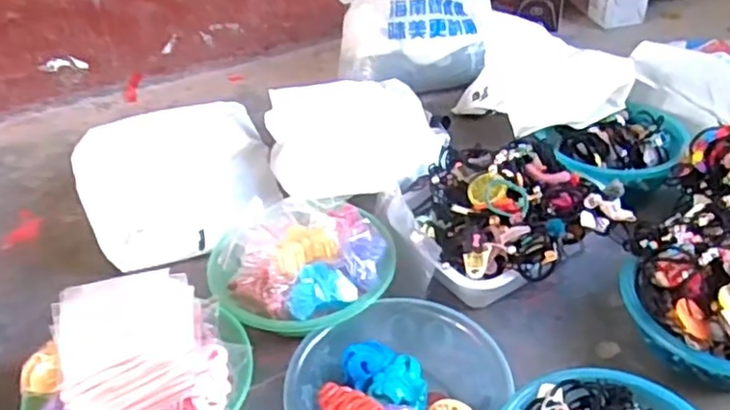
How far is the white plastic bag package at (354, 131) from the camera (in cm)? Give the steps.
Opposite edges: (269, 157), (443, 135)
Physical size ~ 28.4 cm
Size in the image = sqrt((443 - 269)**2 + (157 - 135)**2) = 175 px
Focal length ~ 660 px
Distance from the camera = focal length * physical size / size in the image = 660 * 28.4 / 175 = 107.1 cm
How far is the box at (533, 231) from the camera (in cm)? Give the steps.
Opposite edges: (413, 221), (635, 220)
Physical size ~ 30.3 cm
Size in the image = sqrt((635 - 413)**2 + (221 - 220)**2) = 222 px
Distance from the camera = focal length * physical size / size in the image = 660 * 30.3 / 222 = 90.1 cm
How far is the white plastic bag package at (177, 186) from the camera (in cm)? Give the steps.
Opposite edges: (81, 206), (269, 151)
Physical size ~ 30.9 cm
Size in the image = sqrt((269 - 81)**2 + (206 - 151)**2) = 196 px
Distance from the camera = focal length * physical size / size in the image = 660 * 30.9 / 196 = 104.1 cm
